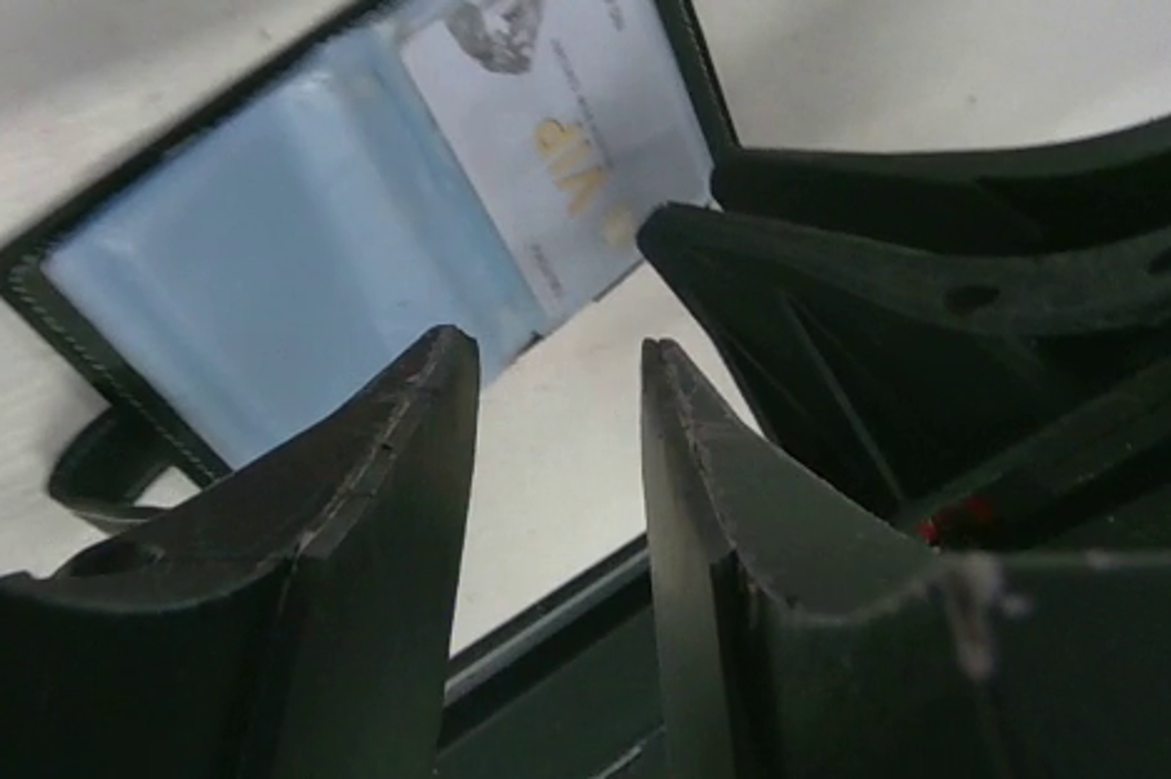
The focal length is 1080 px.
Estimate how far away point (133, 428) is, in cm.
22.2
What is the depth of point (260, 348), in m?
0.23
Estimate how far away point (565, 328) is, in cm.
29.1
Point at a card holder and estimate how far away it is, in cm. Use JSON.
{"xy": [415, 181], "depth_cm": 23.3}
